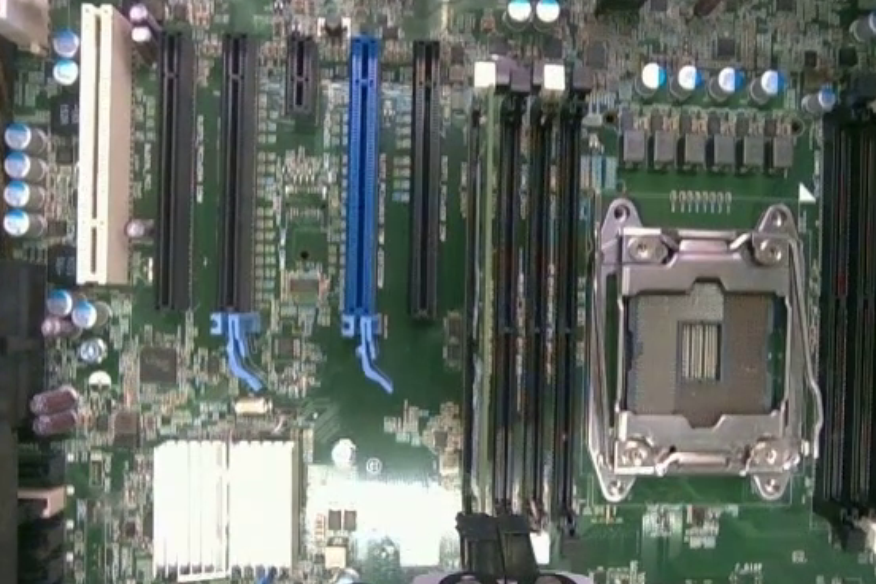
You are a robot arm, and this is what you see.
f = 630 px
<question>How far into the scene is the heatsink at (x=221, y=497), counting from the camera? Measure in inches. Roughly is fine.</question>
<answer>approximately 8 in</answer>
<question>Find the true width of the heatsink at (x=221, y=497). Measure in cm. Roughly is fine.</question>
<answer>approximately 4 cm</answer>
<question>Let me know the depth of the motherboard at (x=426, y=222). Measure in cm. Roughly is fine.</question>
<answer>approximately 21 cm</answer>
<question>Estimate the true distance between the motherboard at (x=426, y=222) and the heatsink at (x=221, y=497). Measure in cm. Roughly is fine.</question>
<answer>approximately 11 cm</answer>
